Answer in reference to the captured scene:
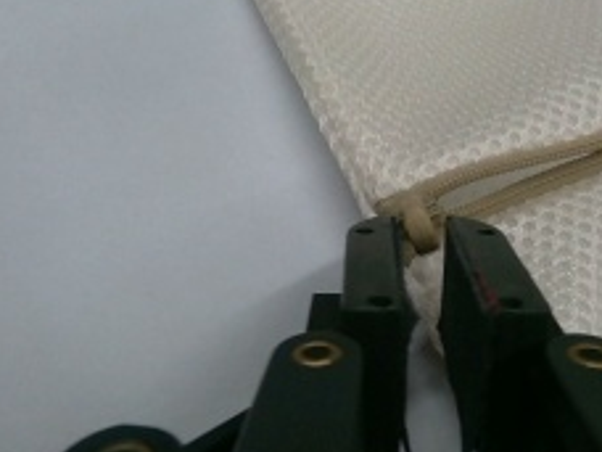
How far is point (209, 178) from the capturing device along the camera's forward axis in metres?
0.145

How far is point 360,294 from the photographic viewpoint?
0.077 metres

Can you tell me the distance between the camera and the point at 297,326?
0.403ft

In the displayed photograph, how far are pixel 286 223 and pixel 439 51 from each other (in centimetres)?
7.0

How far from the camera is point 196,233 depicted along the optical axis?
13.6cm

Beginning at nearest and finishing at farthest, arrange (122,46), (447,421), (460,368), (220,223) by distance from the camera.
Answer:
(460,368)
(447,421)
(220,223)
(122,46)

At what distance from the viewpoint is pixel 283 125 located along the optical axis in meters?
0.155

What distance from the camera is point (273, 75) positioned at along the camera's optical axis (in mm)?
166

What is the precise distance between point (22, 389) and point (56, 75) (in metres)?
0.089

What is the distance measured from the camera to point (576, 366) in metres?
0.064

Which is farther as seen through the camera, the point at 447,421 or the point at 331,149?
the point at 331,149

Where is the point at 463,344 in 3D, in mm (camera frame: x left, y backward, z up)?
(-24, -82, -18)

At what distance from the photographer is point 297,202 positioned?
0.461 feet

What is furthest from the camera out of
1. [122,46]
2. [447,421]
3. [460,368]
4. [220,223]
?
[122,46]

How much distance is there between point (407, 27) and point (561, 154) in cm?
6.8

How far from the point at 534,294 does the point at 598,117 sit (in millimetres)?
67

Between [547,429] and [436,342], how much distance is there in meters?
0.036

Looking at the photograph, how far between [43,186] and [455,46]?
0.115m

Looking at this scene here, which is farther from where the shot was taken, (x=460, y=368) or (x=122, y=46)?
(x=122, y=46)

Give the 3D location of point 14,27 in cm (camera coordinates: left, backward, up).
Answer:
(8.2, -17.7, 5.7)

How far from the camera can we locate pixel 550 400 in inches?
2.56

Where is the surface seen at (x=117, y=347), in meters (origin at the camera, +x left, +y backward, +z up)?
(0.037, -0.121, -0.025)

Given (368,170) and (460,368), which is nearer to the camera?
(460,368)
